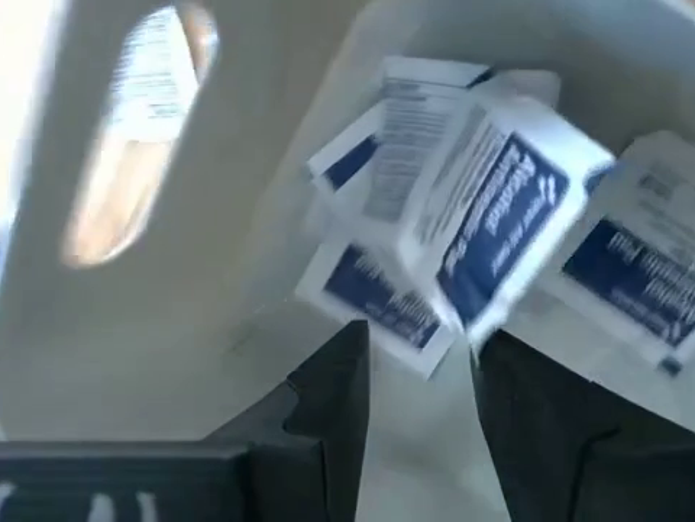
What distance separates the blue-printed white packet at (495,205) from the spot at pixel (630,279)? Tell me briefly.
Straight line: 58 millimetres.
I'd like the distance from the camera to the blue-printed white packet at (495,205). Answer in a sentence.
Its depth is about 93 millimetres.
Please tell me the depth of the spot at pixel (646,193) as seen from the camera. Answer in a sentence.
I'd say 116 millimetres.
Compute the depth of the spot at pixel (193,318) in camera coordinates. Tell me briefly.
147 millimetres.
What distance is there between the spot at pixel (335,276) and the spot at pixel (646,193)? Tell me briefly.
About 92 millimetres apart.
